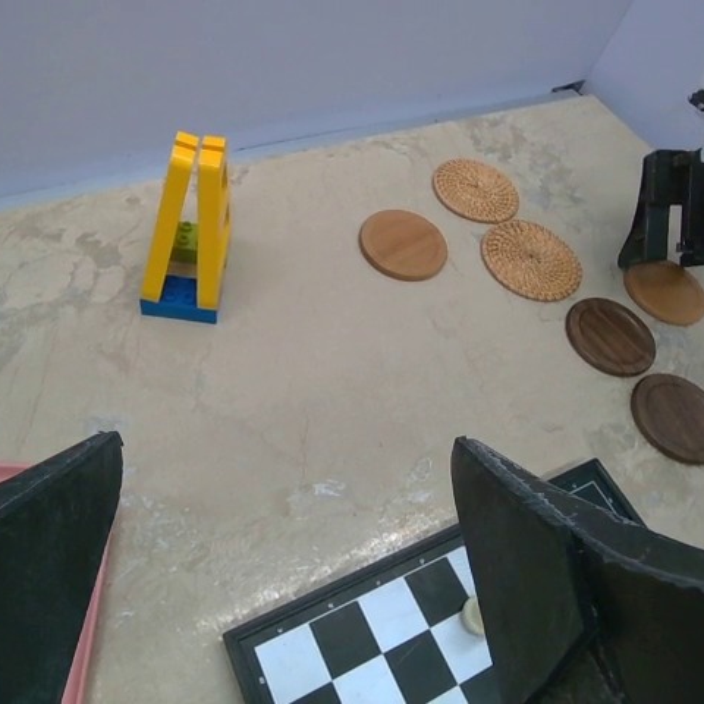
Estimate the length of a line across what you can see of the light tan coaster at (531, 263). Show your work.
True span ≈ 10.4 cm
Opposite edges: (496, 227), (565, 296)
Apparent span = √((565 - 496)² + (296 - 227)²) = 98 px
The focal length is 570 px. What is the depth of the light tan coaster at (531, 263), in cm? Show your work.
Depth = focal length × true span / apparent span = 570 × 10.4 / 98 = 60.5 cm
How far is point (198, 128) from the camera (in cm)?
59.4
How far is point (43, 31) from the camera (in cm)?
45.1
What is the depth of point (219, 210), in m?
0.418
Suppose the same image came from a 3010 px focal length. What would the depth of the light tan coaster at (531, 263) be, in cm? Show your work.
Depth = focal length × true span / apparent span = 3010 × 10.4 / 98 = 319.4 cm
